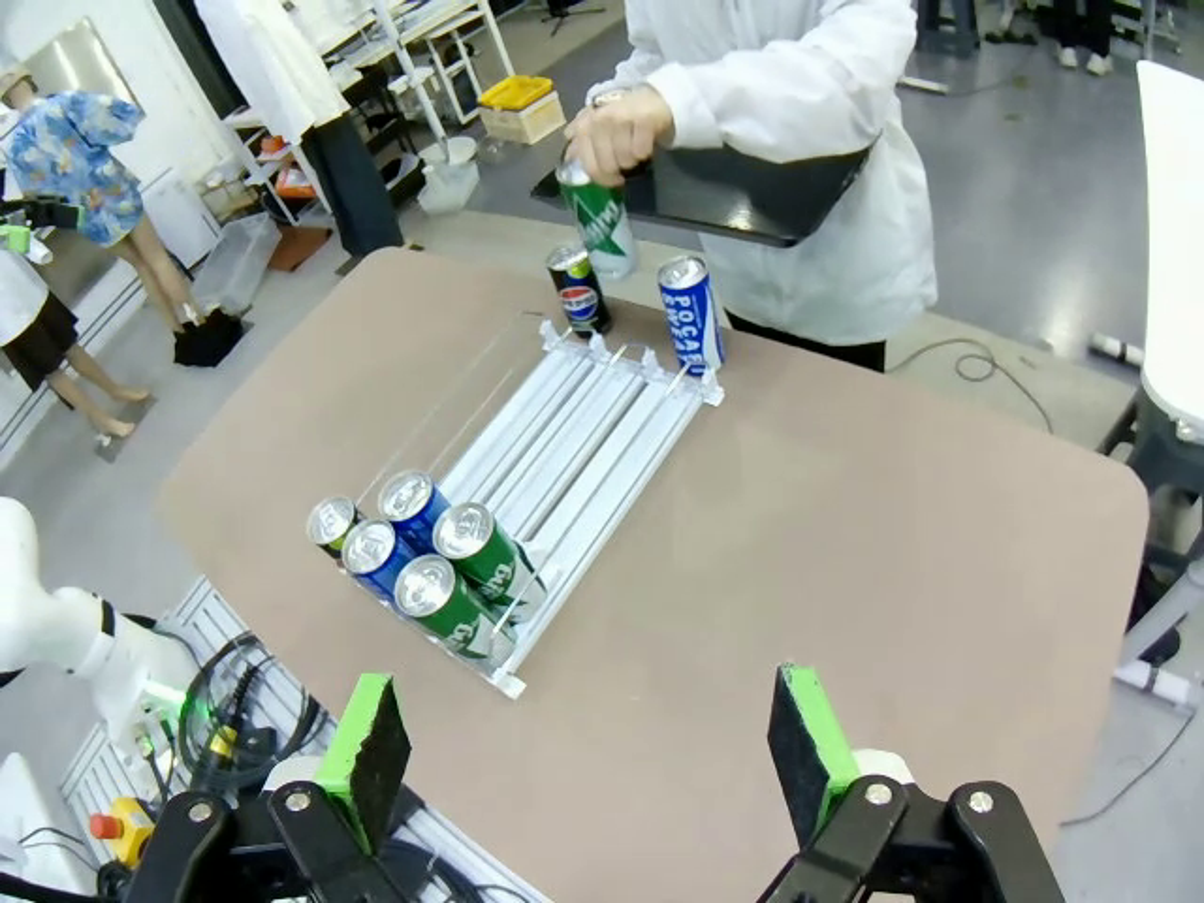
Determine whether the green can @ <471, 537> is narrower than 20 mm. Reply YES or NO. NO
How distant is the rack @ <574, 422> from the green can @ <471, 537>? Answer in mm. About 256 mm apart.
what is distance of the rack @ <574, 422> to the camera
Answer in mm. The depth is 743 mm.
